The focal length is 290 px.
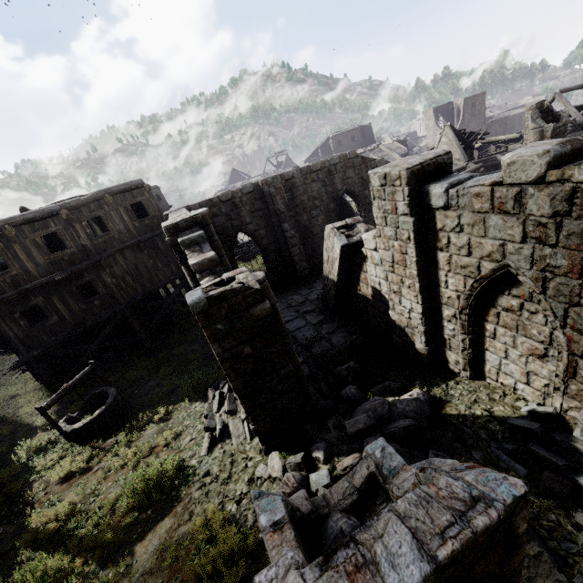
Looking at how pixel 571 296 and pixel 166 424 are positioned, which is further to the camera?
pixel 166 424

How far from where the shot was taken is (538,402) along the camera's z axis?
20.3 ft

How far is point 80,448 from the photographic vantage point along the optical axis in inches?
375

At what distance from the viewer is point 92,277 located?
604 inches

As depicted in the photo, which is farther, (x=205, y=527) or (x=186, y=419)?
(x=186, y=419)

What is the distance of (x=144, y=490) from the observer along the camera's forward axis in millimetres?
6820

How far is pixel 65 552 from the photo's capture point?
6.04 meters

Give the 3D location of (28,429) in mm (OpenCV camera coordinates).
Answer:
(-10424, 5474, 11562)

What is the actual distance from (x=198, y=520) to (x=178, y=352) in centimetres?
1162

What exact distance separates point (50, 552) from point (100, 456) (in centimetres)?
296

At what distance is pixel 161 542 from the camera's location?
5.73 metres

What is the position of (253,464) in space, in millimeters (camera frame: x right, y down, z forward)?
(-904, 4127, 6969)

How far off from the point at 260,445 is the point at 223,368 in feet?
7.98

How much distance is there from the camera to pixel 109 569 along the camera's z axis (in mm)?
5496

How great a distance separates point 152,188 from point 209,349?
31432mm

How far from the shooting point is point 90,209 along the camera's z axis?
15180 mm

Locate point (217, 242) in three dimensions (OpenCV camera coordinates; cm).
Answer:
(-271, -178, 1063)

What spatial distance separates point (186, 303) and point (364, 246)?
18579 millimetres

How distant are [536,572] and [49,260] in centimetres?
1880

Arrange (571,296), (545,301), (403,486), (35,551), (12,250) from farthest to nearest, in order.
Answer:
(12,250) > (35,551) > (545,301) > (571,296) > (403,486)

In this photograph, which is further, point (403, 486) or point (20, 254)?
point (20, 254)

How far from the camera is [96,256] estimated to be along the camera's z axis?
15461 millimetres

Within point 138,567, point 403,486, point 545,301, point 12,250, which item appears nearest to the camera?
point 403,486
